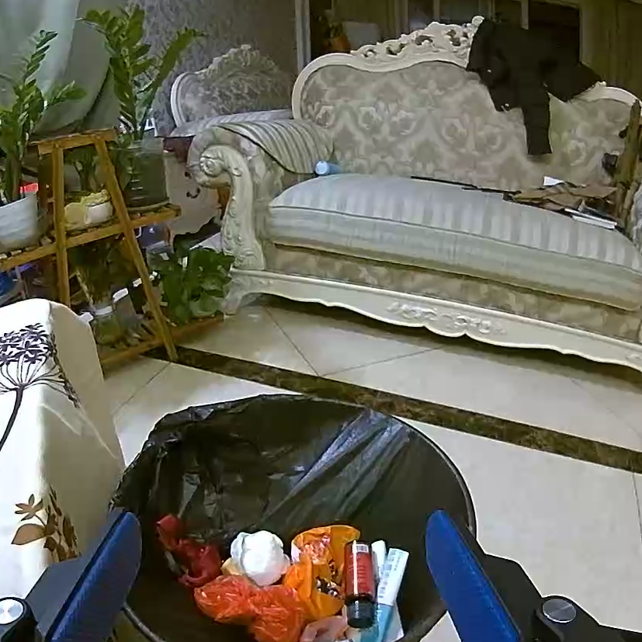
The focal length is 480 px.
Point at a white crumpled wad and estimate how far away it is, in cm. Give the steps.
Location: (258, 556)
Opposite edges: (233, 540), (285, 570)
Size in the image = sqrt((285 - 233)^2 + (570 - 540)^2) = 60 px
Actual size: about 4.8 cm
Distance from the camera = focal length * actual size / size in the image = 480 * 4.8 / 60 = 38.4 cm
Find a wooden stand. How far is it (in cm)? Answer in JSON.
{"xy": [98, 234], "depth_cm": 121.8}
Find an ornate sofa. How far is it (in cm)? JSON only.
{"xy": [447, 242], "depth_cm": 130.5}
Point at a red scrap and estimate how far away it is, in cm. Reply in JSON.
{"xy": [187, 553], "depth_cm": 36.5}
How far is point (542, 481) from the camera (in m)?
1.048
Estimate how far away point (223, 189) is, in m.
1.593
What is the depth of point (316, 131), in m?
1.845
